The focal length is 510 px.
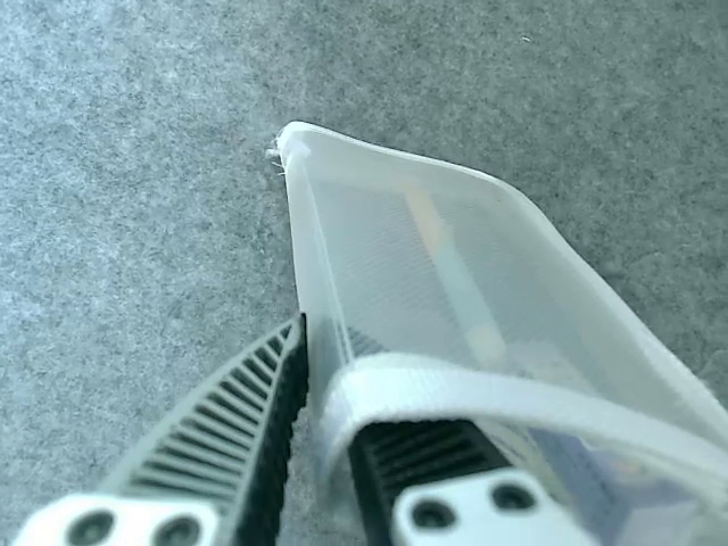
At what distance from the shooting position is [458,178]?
0.267 meters

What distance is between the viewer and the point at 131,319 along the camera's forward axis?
0.249 meters

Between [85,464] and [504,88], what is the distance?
0.284 meters

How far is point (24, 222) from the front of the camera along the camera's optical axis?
0.813 feet

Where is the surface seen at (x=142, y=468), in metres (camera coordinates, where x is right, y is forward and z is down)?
(-0.037, 0.086, 0.032)

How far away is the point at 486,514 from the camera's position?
0.072 m

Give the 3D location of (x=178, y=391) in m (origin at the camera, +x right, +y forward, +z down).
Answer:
(-0.090, 0.250, 0.056)

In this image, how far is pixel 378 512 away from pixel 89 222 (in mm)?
224

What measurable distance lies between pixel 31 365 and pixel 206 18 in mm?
192

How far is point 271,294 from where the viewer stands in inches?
10.10

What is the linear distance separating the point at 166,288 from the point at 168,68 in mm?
111

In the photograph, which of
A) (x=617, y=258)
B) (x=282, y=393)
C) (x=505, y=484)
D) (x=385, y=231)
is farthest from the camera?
(x=617, y=258)

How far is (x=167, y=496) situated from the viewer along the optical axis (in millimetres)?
80

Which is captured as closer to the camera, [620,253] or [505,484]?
[505,484]

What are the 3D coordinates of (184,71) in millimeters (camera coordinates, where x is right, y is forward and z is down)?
(-90, 261, -104)

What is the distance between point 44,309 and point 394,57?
0.216 meters

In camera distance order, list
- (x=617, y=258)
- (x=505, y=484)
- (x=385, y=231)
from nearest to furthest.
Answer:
(x=505, y=484) → (x=385, y=231) → (x=617, y=258)

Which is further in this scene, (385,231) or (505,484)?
(385,231)

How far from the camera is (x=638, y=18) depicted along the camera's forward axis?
293 millimetres

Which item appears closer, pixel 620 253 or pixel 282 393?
pixel 282 393

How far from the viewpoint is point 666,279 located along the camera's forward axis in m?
0.280

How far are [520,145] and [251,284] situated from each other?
160mm

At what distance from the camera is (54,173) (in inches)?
9.87
